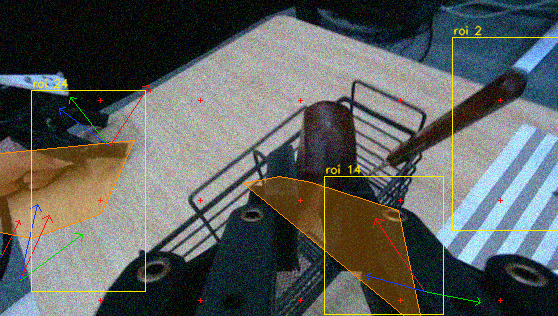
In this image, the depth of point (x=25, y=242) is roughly 36.3 centimetres.
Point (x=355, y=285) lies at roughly 27.4 centimetres from the camera.
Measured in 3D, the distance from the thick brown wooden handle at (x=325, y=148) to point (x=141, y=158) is 41.5 centimetres.
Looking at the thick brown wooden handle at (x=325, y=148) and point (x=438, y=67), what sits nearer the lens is the thick brown wooden handle at (x=325, y=148).
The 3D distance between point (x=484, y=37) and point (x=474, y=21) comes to 16.0 centimetres.
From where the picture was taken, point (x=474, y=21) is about 158.1 centimetres away.
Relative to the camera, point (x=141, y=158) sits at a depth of 42.6 centimetres.
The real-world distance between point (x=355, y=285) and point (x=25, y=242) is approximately 40.8 centimetres.
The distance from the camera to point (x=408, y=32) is 160.7 centimetres.
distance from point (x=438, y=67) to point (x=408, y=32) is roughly 34.9 centimetres
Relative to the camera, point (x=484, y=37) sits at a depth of 148.6 centimetres.
